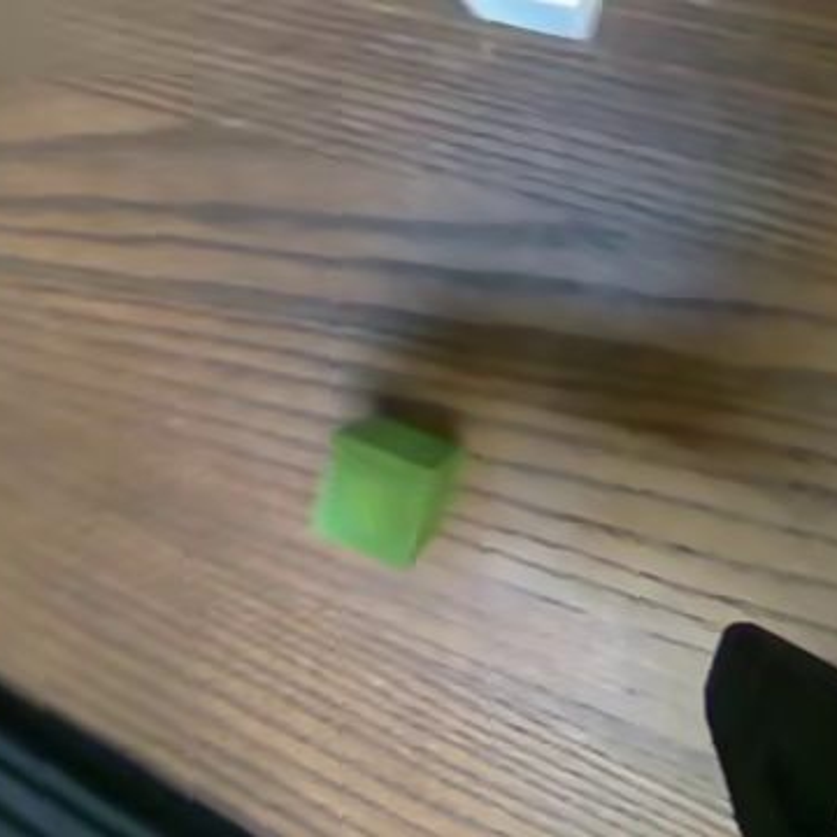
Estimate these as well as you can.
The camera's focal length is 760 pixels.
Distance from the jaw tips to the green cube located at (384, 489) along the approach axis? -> 7.4 centimetres.
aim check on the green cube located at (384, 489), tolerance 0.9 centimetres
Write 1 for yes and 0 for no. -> 0
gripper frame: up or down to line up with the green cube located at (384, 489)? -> Down.
